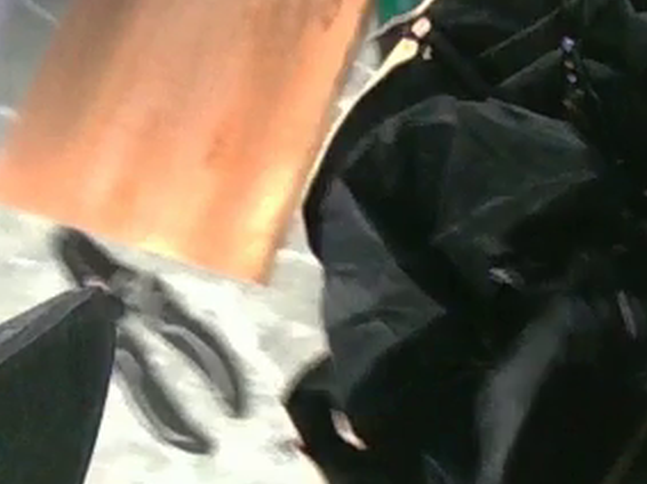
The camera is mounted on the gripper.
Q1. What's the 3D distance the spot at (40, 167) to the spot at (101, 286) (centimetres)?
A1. around 9.9cm

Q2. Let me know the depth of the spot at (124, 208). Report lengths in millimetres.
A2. around 600mm

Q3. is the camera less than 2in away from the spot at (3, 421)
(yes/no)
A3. no

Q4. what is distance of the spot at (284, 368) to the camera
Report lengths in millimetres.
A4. around 532mm

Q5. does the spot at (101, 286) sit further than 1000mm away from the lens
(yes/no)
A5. no

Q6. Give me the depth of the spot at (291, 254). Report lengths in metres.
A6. around 0.552m

